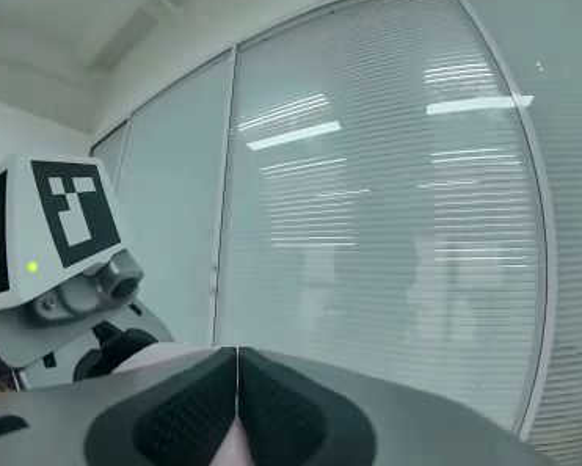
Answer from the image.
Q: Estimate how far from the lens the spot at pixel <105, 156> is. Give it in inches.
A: 65.2 in
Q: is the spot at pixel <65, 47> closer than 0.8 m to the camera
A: no
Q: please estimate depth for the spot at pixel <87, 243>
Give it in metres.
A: 0.095 m
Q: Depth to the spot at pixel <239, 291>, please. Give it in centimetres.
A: 88.5 cm
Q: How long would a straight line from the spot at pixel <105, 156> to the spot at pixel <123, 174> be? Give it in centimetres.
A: 58.5 cm
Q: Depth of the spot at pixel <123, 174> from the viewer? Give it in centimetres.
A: 140.1 cm
